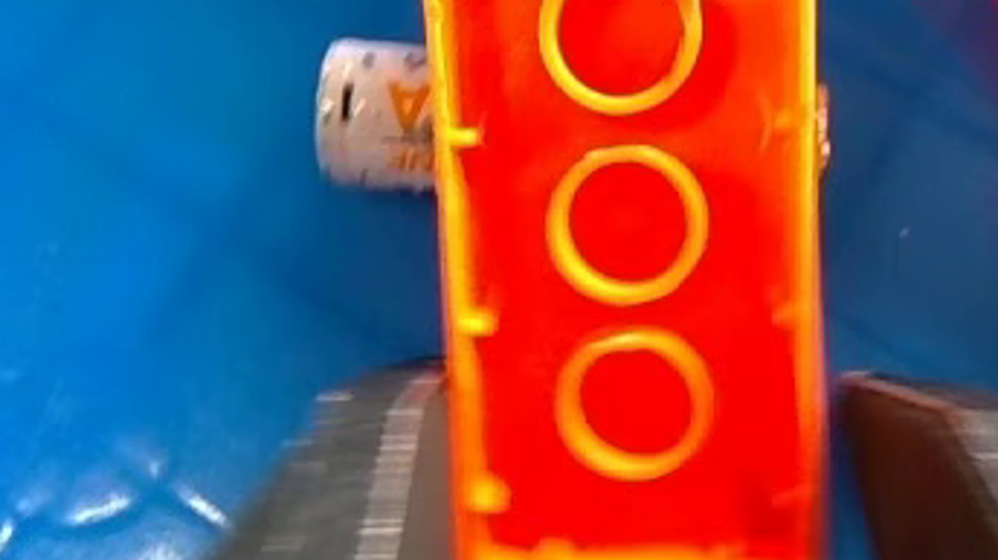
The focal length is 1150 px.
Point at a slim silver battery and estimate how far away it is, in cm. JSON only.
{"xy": [375, 85], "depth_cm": 10.8}
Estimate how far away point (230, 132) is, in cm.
11.6
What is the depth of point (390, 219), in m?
0.116
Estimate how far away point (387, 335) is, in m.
0.114
